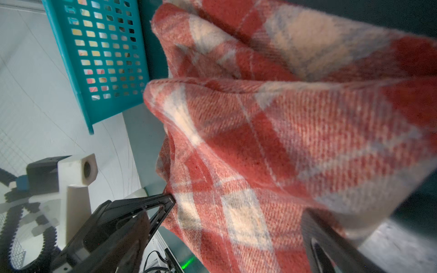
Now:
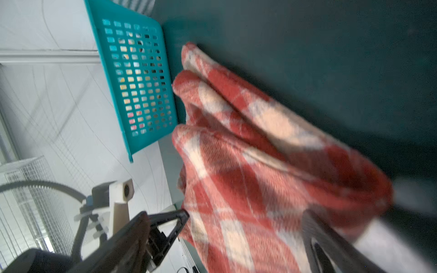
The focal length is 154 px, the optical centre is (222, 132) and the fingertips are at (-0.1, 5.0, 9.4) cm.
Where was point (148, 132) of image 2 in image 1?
[114, 99]
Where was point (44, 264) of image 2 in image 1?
out of view
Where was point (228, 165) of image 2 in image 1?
[230, 121]
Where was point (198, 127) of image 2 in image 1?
[182, 78]
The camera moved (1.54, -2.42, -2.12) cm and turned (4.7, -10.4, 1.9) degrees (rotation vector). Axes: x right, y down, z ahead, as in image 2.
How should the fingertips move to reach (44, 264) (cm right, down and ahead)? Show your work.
In image 1: out of view, so can't triangulate
Depth by eye ≈ 18.4 cm
Right of the camera ≈ -21.5 cm
Down from the camera ≈ 14.8 cm
From the fingertips = (right, down, depth) - fingertips = (-21.5, 14.8, 18.4) - (-0.1, 5.0, 9.4) = (-21.4, 9.8, 9.0) cm
Between the fingers? no
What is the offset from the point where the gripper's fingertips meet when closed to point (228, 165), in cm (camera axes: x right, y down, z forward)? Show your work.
In image 1: (230, 121)
Lens distortion: small, but non-square pixels can throw off triangulation
Depth by eye ≈ 13.5 cm
Right of the camera ≈ 0.5 cm
Down from the camera ≈ 2.7 cm
From the fingertips = (right, down, depth) - fingertips = (0.5, 2.7, 13.5) - (-0.1, 5.0, 9.4) = (0.6, -2.3, 4.1) cm
Between the fingers? no
